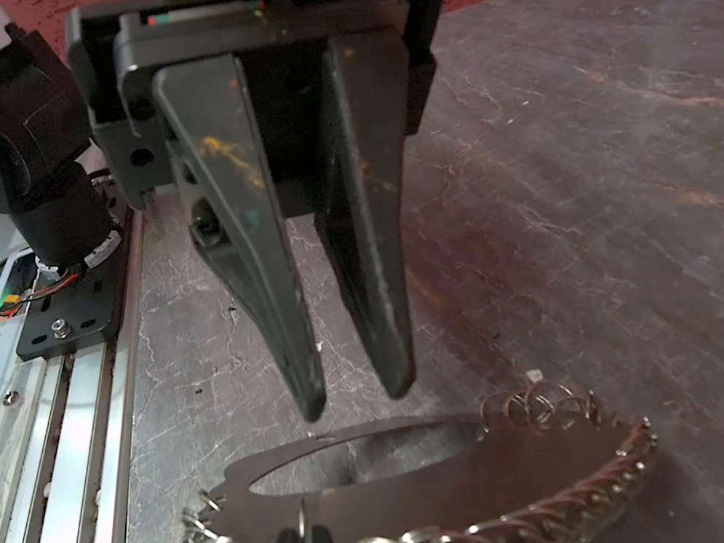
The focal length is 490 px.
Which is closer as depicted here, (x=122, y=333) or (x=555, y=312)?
(x=555, y=312)

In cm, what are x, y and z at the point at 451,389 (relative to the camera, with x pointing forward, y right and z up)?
(25.4, 4.3, -5.5)

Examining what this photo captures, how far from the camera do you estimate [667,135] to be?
372mm

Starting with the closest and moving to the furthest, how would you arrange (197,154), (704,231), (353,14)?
1. (197,154)
2. (353,14)
3. (704,231)

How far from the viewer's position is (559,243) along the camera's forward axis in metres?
0.314

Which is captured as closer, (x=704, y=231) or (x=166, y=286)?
(x=704, y=231)

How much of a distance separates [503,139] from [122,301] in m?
0.311

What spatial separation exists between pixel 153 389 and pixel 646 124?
0.381 metres

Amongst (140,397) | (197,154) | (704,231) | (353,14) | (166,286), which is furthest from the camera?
(166,286)

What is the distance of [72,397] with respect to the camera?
281 millimetres

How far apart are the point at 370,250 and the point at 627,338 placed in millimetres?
197

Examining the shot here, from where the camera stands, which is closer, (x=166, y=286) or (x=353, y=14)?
(x=353, y=14)

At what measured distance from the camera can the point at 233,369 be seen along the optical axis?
28.0 cm

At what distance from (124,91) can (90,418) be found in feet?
0.724

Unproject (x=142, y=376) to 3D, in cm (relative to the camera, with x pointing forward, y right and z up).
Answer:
(28.5, -13.5, -6.0)

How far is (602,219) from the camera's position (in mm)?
324

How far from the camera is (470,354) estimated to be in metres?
0.266

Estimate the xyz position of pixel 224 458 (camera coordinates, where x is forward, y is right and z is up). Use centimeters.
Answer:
(24.1, -7.1, -8.9)

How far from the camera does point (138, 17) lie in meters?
0.120

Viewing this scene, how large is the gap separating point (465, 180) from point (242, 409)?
0.222m

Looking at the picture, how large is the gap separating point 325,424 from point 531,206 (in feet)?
0.639

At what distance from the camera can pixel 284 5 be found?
12.7 centimetres

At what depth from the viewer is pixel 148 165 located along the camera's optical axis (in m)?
0.153
